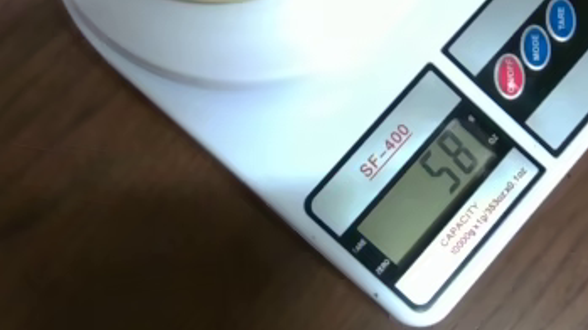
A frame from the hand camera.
width (the display at (455, 159)) - 1.9 cm
viewer distance to the display at (455, 159) - 18.8 cm
the display at (455, 159) span - 5.1 cm
